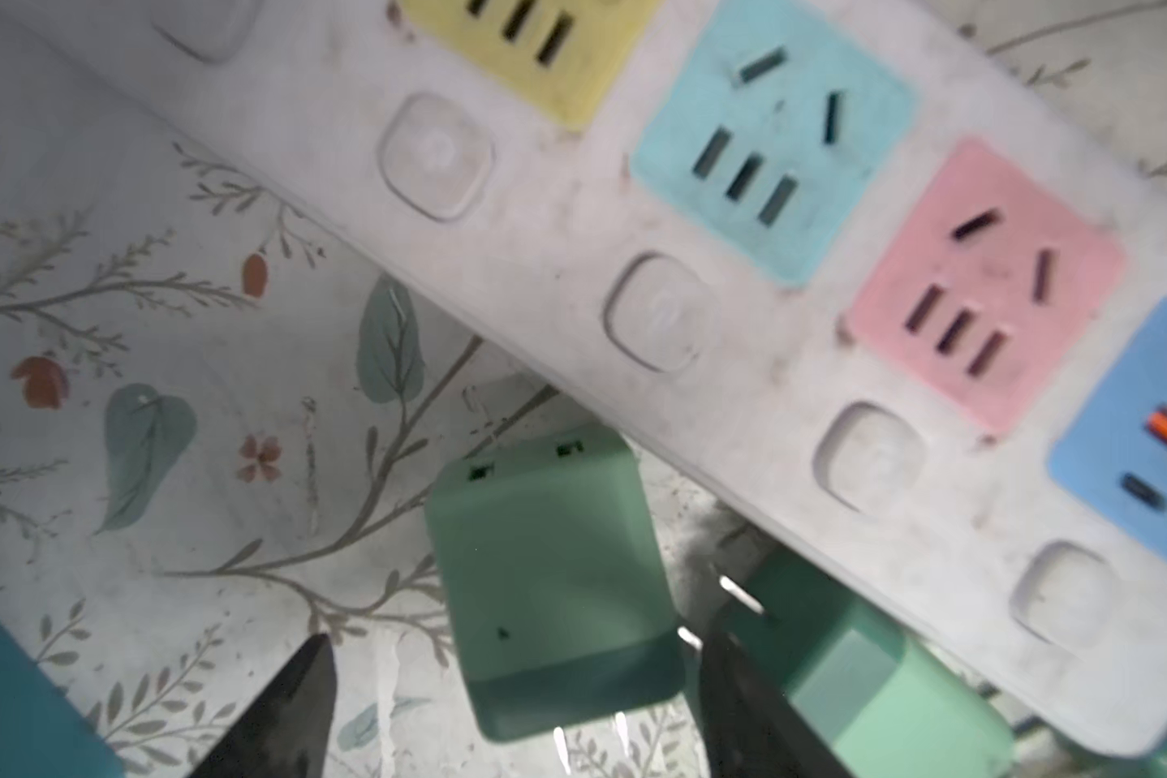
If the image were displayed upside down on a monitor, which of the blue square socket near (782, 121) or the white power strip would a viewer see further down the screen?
The blue square socket.
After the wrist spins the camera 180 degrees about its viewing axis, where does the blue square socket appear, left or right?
Left.
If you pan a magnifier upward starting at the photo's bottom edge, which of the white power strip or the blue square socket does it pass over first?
The white power strip.
